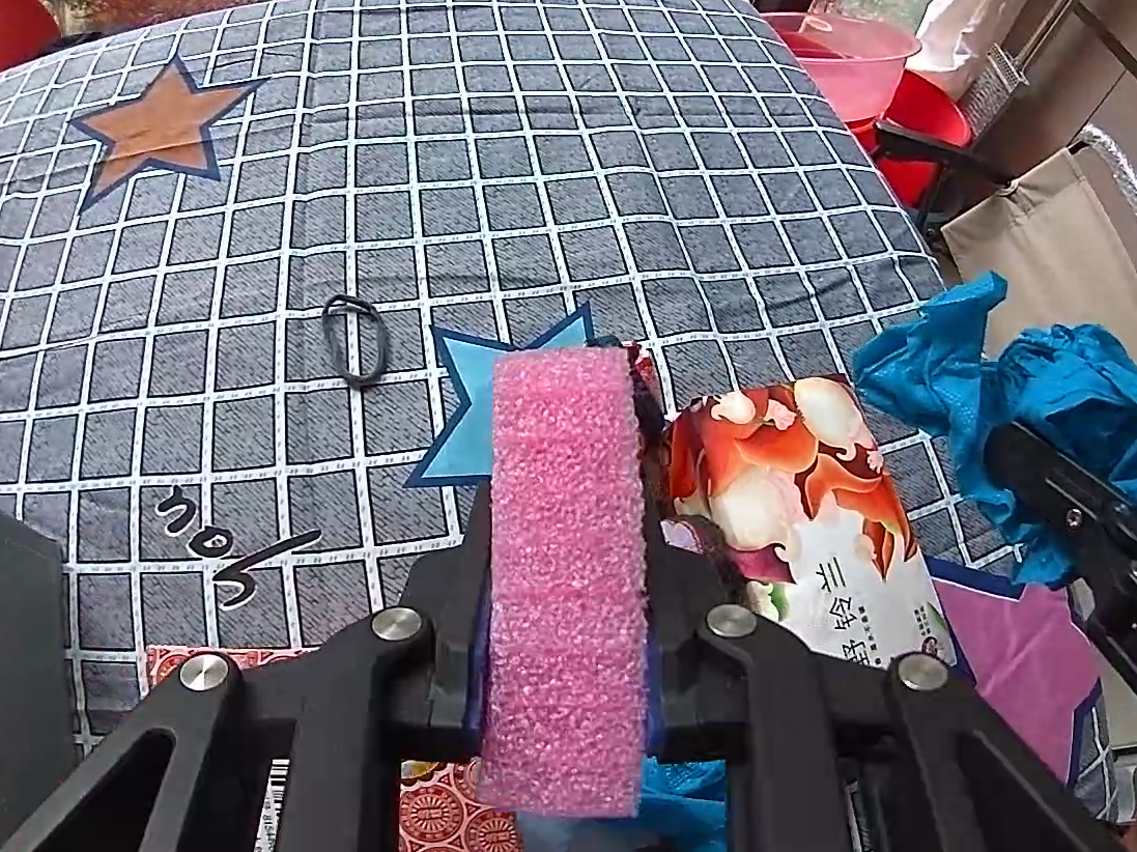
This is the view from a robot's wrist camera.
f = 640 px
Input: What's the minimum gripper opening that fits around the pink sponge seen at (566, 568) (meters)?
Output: Roughly 0.020 m.
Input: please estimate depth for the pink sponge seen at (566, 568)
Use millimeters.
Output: Roughly 81 mm from the viewpoint.
